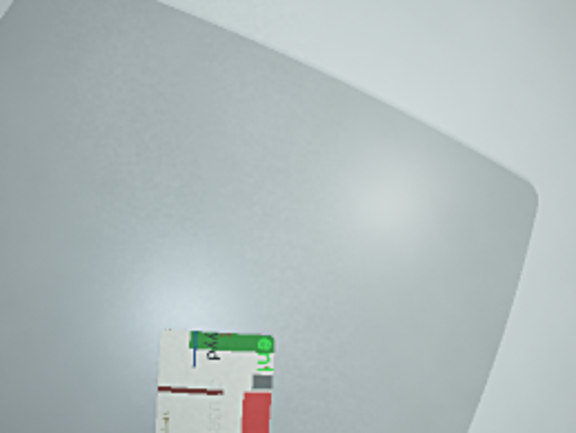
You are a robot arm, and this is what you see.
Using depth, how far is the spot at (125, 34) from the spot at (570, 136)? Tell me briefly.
That's roughly 28.5 cm.
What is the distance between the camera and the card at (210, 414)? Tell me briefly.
I'd say 22.1 cm.
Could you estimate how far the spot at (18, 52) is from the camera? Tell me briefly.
The spot at (18, 52) sits about 22.6 cm away.
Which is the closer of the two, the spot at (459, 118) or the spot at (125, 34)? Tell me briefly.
That would be the spot at (125, 34).
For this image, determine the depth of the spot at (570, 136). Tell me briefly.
Around 29.7 cm.
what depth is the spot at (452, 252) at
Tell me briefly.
Around 26.1 cm.
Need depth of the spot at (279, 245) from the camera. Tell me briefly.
24.1 cm from the camera.
